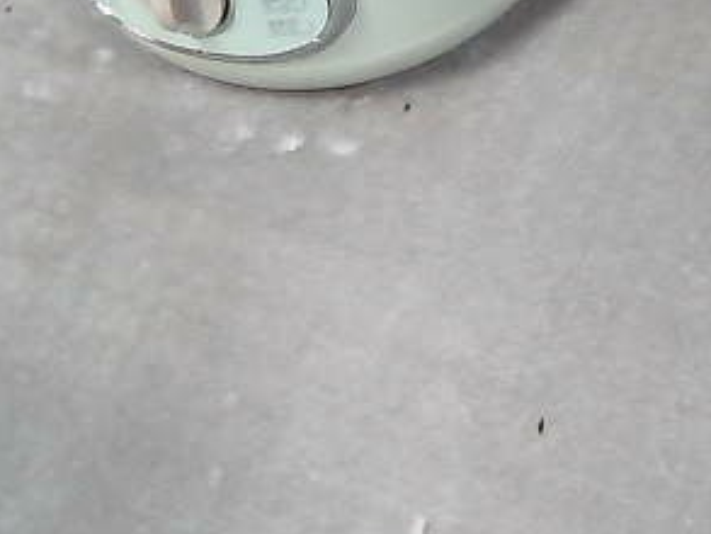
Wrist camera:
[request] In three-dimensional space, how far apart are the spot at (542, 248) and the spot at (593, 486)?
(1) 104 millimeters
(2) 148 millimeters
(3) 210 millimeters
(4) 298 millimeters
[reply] (1)
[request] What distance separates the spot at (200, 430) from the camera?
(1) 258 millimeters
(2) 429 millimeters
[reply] (2)
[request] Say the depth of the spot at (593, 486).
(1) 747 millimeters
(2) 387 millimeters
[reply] (2)
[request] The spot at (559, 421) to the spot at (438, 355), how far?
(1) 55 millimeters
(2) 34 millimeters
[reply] (1)
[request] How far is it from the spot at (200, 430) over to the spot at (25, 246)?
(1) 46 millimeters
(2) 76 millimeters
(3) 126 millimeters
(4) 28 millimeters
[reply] (3)
